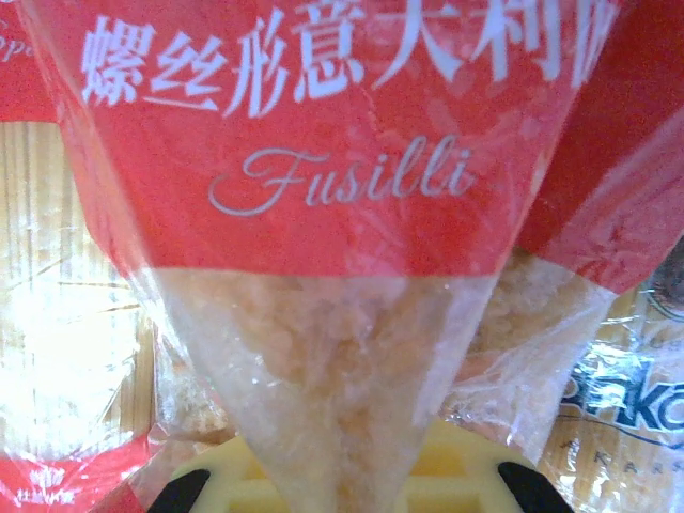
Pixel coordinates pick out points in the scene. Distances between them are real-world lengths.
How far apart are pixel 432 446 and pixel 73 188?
12.2 cm

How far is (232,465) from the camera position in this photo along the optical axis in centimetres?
6.5

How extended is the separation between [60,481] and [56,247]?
82 mm

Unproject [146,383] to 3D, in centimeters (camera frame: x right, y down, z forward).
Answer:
(-6.6, 4.2, 13.9)

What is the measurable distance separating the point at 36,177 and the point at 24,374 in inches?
2.54

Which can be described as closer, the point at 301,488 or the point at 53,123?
the point at 301,488

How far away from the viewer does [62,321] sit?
13.2cm

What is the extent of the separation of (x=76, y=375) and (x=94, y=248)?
1.73 inches

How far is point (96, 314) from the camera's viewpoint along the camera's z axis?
5.22 inches

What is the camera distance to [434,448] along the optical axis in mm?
69

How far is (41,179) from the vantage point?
12.3 centimetres

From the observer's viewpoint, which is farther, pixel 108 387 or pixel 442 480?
pixel 108 387

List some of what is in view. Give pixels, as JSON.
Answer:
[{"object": "red fusilli bag", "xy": [320, 214]}]

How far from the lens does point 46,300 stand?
130 millimetres

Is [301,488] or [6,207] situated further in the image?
[6,207]

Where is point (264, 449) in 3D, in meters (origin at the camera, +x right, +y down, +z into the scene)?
(-0.013, 0.032, 0.069)

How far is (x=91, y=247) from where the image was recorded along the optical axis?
0.128 m

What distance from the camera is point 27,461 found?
141 millimetres
